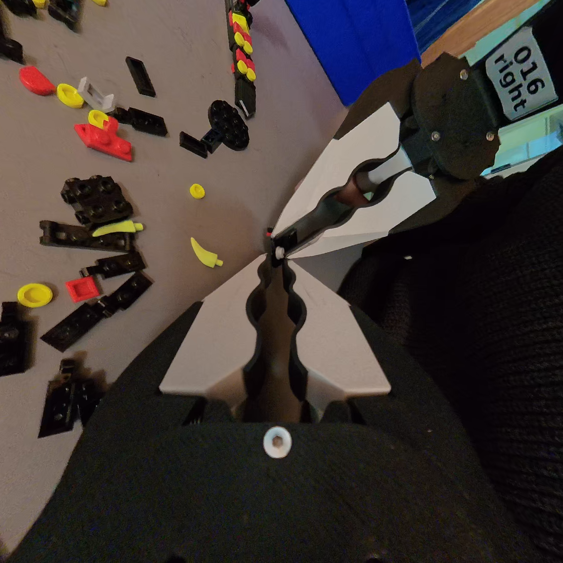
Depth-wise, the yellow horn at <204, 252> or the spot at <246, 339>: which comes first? the spot at <246, 339>
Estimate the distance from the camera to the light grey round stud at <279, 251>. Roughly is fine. 14 cm
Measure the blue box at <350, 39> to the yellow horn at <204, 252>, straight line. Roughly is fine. 34 cm
